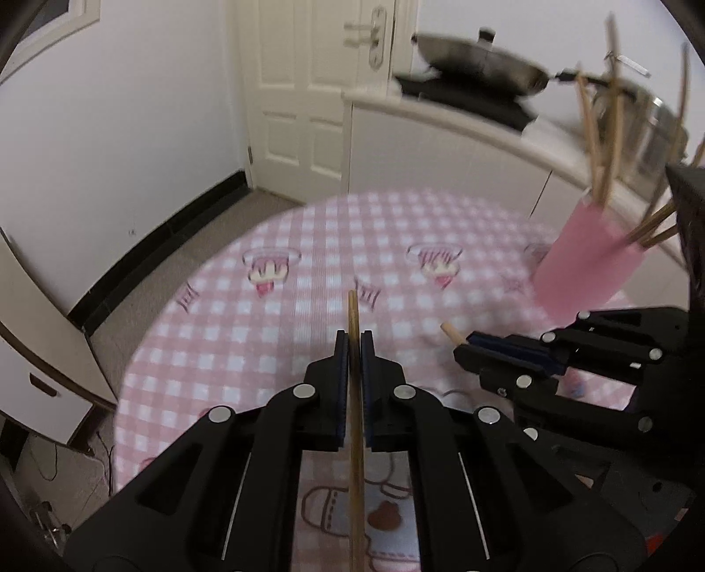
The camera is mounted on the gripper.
From the viewpoint of this photo, the pink holder @ (x=582, y=264) is 16.0 cm away.
For pixel (x=224, y=83) versus the checked tablecloth @ (x=309, y=247), the deeper object is pixel (x=224, y=83).
From where the picture was taken, pixel (x=458, y=365) is about 17.8 cm away.
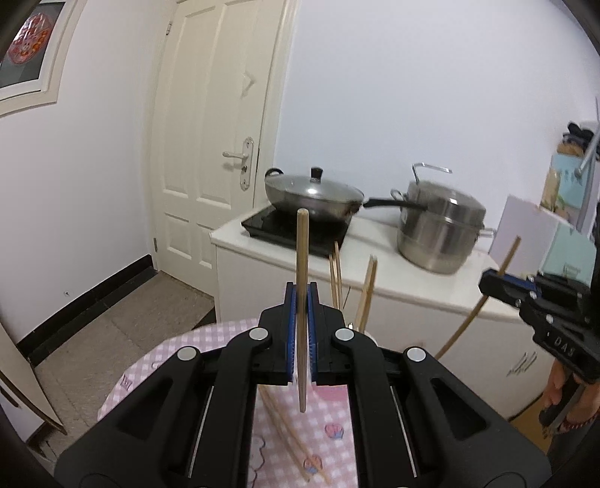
From the viewpoint of this photo, pixel (x=347, y=174) is 93.0 cm away.
For the steel steamer pot @ (x=438, y=229) versus the white door @ (x=213, y=131), the deeper object is the white door.
From where the picture was taken, pixel (x=162, y=138) is about 115.7 cm away.
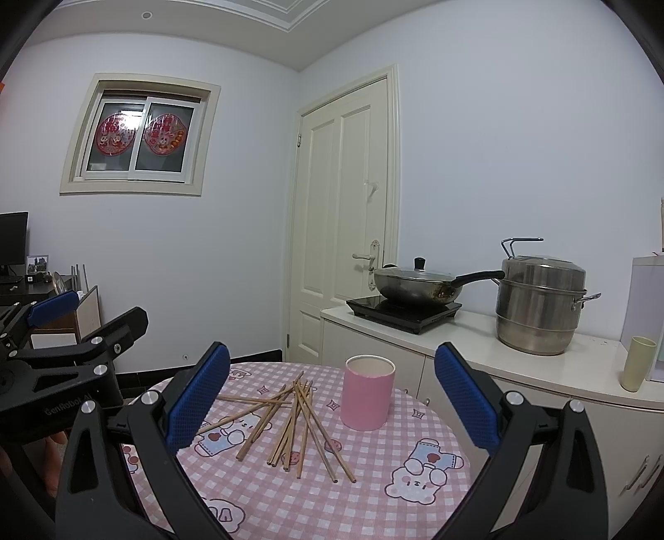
From the viewpoint of this photo, the white counter @ (x=477, y=344) is 57.2 cm away.
For the cream panelled door @ (x=345, y=216) versus pixel (x=515, y=144), the deeper object is the cream panelled door @ (x=345, y=216).
From where the picture was taken, the stacked stainless steel steamer pot @ (x=539, y=303) is about 46.3 cm away.
